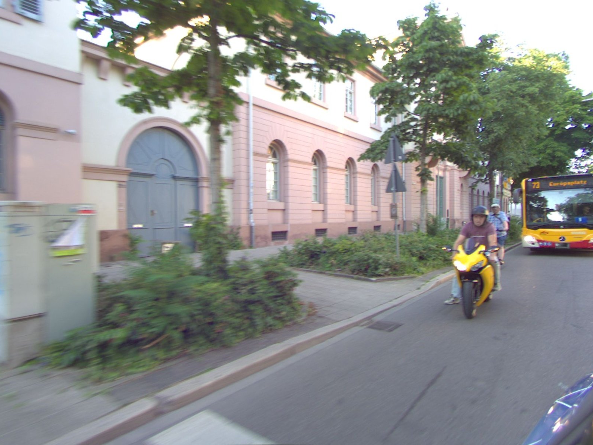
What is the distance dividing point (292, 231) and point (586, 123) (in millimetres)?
28436

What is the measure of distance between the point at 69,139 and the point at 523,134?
20534 millimetres

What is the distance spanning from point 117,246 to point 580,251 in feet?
54.7

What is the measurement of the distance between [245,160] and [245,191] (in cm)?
108

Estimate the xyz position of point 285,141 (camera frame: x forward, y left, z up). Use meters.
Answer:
(15.24, 0.48, 3.22)

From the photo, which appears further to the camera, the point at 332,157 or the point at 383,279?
the point at 332,157

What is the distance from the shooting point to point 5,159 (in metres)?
7.81

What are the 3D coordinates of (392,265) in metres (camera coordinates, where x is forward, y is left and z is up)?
(9.29, -2.37, -1.03)

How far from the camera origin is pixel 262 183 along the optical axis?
14097 millimetres

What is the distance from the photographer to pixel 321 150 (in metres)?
17.6

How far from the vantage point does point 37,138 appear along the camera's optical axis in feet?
26.1

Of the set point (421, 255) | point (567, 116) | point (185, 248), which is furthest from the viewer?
point (567, 116)

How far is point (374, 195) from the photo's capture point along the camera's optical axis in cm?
2292

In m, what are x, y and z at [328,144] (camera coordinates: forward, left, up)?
(17.93, -1.53, 3.63)

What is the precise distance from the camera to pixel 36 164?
7965 mm

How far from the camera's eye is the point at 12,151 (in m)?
7.79

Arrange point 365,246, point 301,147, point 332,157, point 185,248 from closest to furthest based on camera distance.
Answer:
point 185,248 < point 365,246 < point 301,147 < point 332,157

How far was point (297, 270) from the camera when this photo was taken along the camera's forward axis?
31.4 feet

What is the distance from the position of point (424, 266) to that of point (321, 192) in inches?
357

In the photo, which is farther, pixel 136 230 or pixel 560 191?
pixel 560 191

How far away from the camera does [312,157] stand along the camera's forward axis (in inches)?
716

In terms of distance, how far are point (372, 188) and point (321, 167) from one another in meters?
6.08

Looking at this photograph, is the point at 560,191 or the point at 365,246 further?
the point at 560,191
